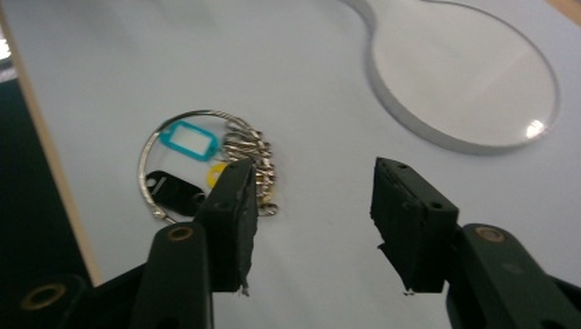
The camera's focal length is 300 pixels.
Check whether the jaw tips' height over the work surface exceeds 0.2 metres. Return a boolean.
False.
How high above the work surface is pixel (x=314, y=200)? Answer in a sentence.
Its height is 0.000 metres.
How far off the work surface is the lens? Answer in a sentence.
The camera is at 0.201 metres.
